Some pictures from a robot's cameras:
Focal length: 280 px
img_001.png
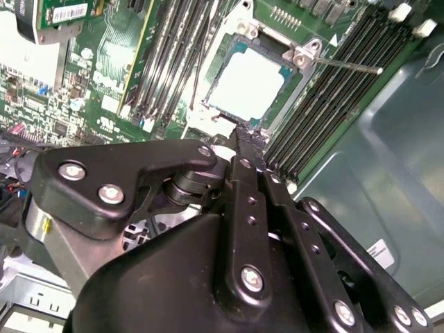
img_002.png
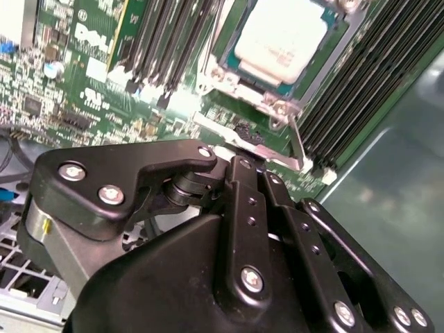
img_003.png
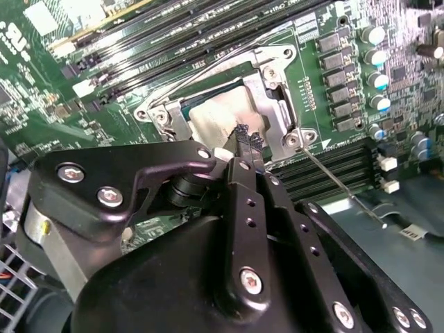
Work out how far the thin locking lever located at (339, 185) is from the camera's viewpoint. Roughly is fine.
Around 19 centimeters
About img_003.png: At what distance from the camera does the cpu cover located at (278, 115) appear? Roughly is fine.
Around 16 centimeters
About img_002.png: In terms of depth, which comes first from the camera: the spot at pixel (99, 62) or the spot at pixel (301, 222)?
The spot at pixel (301, 222)
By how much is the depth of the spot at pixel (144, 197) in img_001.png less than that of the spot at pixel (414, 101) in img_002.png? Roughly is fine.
7 centimeters
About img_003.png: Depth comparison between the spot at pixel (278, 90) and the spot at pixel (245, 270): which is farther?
The spot at pixel (278, 90)
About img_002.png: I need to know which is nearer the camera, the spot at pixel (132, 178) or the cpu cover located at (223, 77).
The spot at pixel (132, 178)
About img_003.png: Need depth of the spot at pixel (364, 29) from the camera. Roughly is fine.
Around 15 centimeters
